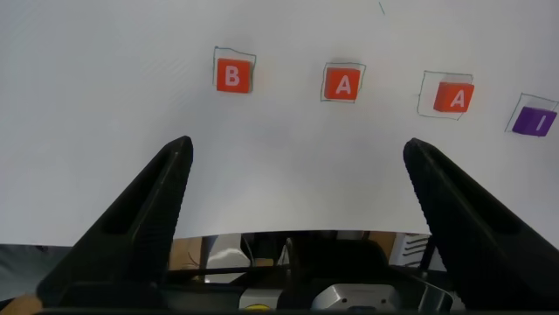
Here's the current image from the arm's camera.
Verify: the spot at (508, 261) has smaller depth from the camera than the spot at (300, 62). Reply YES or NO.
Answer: YES
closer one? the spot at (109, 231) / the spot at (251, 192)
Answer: The spot at (109, 231)
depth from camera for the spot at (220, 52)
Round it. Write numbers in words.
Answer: Twenty-seven centimetres
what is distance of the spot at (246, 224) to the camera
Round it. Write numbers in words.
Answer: Thirty-five centimetres
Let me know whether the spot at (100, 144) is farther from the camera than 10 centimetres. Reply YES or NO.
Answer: YES
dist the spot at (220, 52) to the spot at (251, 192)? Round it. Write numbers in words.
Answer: Sixteen centimetres
